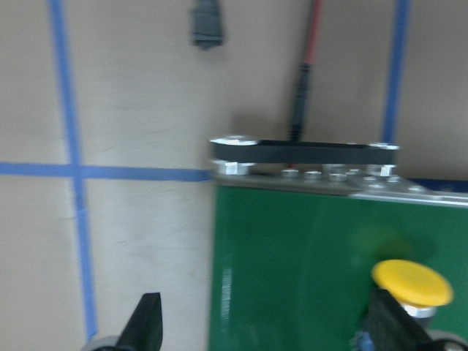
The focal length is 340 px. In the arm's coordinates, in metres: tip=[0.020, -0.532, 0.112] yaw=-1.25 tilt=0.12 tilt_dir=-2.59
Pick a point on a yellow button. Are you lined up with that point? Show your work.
Yellow button: at (417, 285)
Going straight down, the gripper lands at: (253, 246)
Gap right in the picture ≈ 0.097 m
Gap up in the picture ≈ -0.020 m
Picture right, in the arm's axes = (cos(yaw), sin(yaw)) = (cos(-1.25), sin(-1.25)) = (0.315, -0.949)
Picture up, in the arm's axes = (-sin(yaw), cos(yaw)) = (0.949, 0.315)
Move = gap right × picture right + gap up × picture up = 0.097 × (0.315, -0.949) + (-0.020) × (0.949, 0.315) = (0.012, -0.098) m
New position = tip + move = (0.020, -0.532) + (0.012, -0.098) = (0.032, -0.630) m
Length of the move = √(0.012² + (-0.098)²) = 0.099 m
Lined up (within 0.02 m)? 0.099 ≥ 0.02, so no
